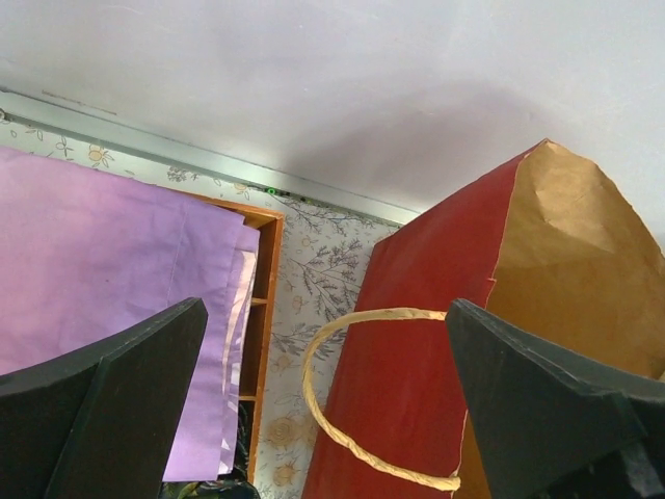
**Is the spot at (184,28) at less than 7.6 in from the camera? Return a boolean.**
False

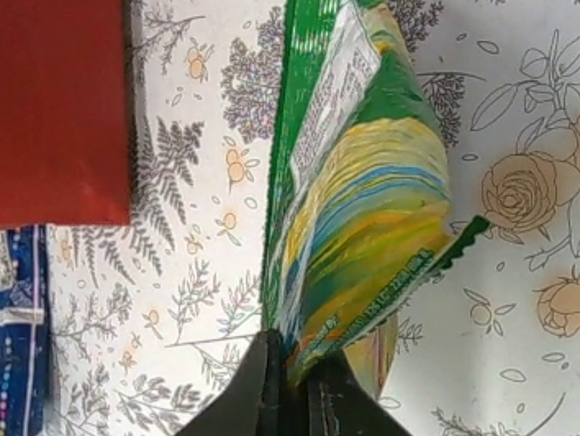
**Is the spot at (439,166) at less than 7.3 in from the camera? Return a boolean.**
True

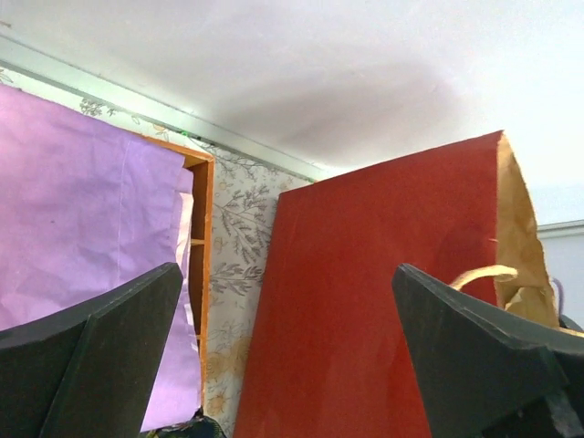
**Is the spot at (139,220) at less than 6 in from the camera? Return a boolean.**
False

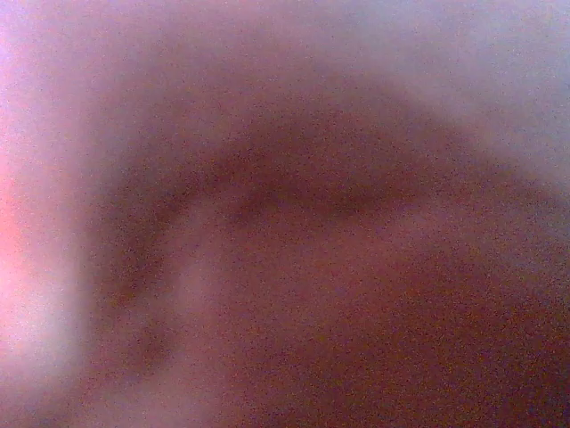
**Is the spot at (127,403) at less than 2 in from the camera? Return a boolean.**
True

